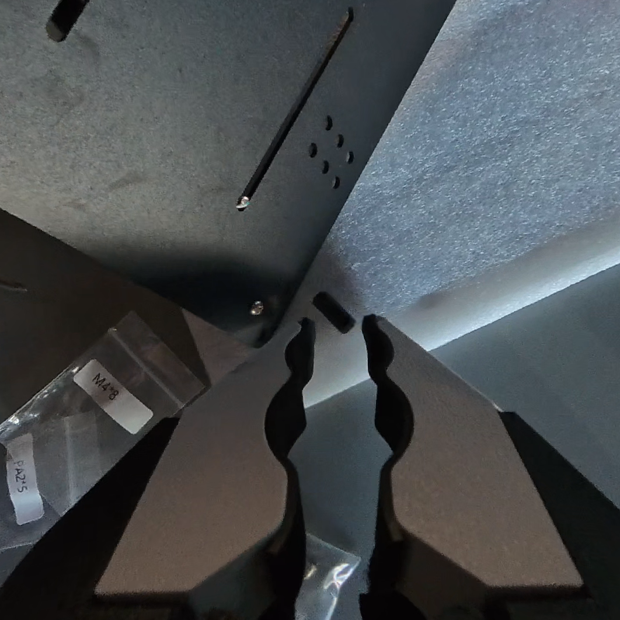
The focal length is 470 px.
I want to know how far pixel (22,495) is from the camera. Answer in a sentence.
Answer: Pixel (22,495) appears at a camera distance of 16 cm.
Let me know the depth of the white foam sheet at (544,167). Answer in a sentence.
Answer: Measured from the camera, the white foam sheet at (544,167) is 17 cm away.
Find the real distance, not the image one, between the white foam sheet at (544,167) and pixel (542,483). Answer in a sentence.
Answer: The real-world distance between the white foam sheet at (544,167) and pixel (542,483) is approximately 13 cm.
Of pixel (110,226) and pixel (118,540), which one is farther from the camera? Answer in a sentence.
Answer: Of the pair pixel (118,540) and pixel (110,226), the one farther out is pixel (110,226).
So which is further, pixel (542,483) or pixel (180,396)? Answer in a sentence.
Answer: Of the pair pixel (542,483) and pixel (180,396), the one farther out is pixel (180,396).
